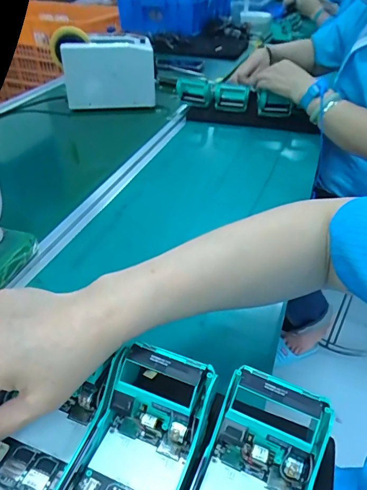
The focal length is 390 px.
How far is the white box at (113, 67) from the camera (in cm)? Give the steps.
Endpoints: (62, 71), (154, 71)
Real size ~ 23.2 cm
Apparent size = 154 - 62 = 92 px
Distance from the camera = focal length * real size / apparent size = 390 * 23.2 / 92 = 98.3 cm
